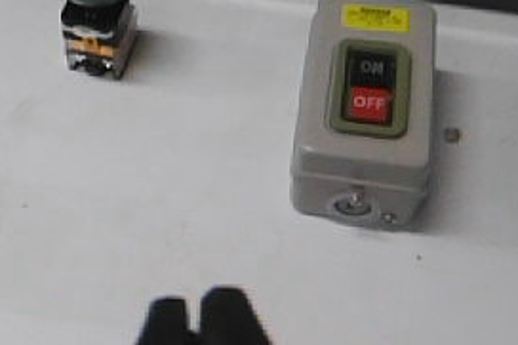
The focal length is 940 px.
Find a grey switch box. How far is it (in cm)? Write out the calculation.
Location: (362, 136)
Edge pixels: (299, 102), (431, 119)
Size in the image = √((431 - 299)² + (119 - 102)²) = 133 px
Actual size ≈ 5.8 cm
Depth = focal length · actual size / size in the image = 940 · 5.8 / 133 = 41.0 cm
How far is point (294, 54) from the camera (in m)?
0.500
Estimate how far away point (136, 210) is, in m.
0.436
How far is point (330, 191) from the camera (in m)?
0.414
